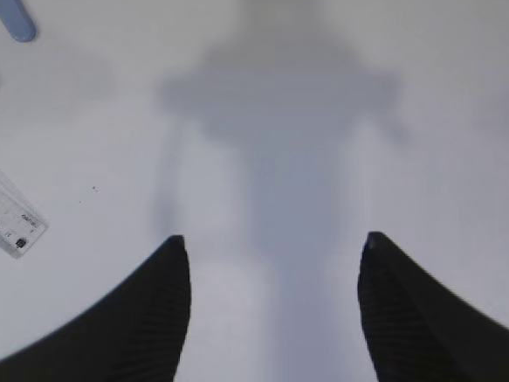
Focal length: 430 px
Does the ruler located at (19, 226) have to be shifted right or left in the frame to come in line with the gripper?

Right

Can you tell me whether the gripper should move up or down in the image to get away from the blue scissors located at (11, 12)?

Down

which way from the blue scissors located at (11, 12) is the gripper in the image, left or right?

Right

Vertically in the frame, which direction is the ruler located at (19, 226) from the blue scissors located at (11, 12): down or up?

Down

